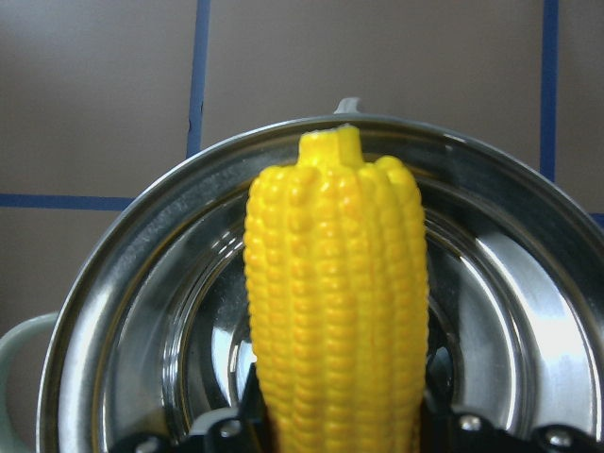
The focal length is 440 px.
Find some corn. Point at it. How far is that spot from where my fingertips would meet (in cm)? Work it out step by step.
Where the fingertips would meet: at (336, 385), depth ≈ 16.0 cm
Corn: at (334, 238), depth ≈ 12.1 cm
Ahead = object depth − fingertip depth = 12.1 − 16.0 = -3.9 cm
Right of the fingertips ≈ -0.4 cm
Down from the fingertips ≈ -5.5 cm
Distance = √(ahead² + right² + down²) = √((-3.9)² + (-0.4)² + (-5.5)²) = 6.8 cm
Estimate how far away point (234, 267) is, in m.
0.245
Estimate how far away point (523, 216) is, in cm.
17.9
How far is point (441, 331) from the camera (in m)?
0.250
